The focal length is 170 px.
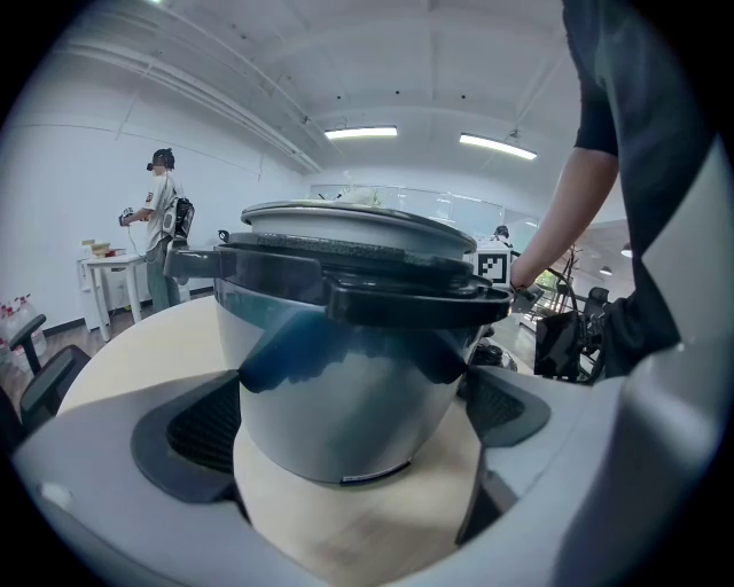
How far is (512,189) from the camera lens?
2736 millimetres

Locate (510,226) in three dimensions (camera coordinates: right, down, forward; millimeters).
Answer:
(3252, -1427, 2975)

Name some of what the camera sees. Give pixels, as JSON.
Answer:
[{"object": "black side handle", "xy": [413, 300]}]

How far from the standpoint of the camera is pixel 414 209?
3.491 metres

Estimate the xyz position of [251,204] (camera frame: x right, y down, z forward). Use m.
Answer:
(-2.121, -1.662, 2.774)

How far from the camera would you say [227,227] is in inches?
95.55

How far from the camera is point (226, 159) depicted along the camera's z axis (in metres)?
1.981

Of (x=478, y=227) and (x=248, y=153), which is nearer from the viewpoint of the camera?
(x=248, y=153)

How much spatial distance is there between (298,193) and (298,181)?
0.296 meters

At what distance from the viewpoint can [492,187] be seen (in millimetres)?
2874

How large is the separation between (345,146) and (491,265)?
189.70 inches

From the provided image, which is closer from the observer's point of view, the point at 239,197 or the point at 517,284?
the point at 517,284

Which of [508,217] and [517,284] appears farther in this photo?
[508,217]

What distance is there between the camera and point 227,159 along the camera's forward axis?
6.554ft

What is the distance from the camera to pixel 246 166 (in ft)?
7.800

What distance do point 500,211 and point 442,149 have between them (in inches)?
73.08

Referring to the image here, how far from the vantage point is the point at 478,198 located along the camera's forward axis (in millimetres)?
3038

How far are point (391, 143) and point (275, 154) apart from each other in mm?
2581
